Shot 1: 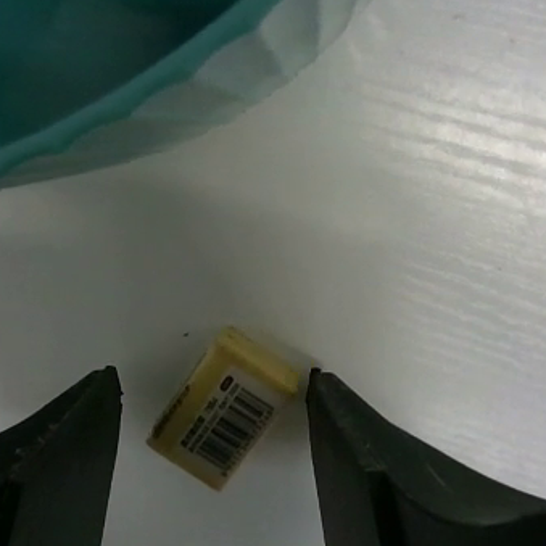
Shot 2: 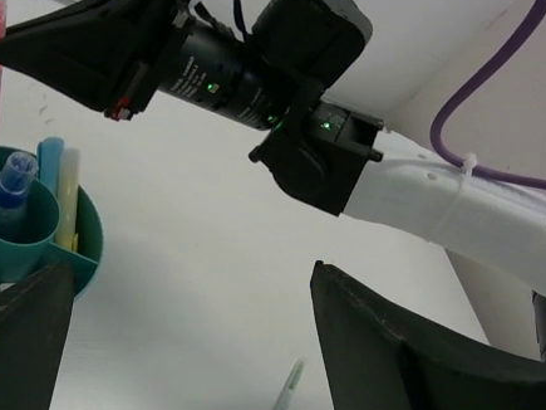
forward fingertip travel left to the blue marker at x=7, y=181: 142 millimetres.
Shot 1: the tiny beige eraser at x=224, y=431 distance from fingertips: 12 millimetres.
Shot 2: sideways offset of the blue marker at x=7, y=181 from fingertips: Left 126 millimetres.
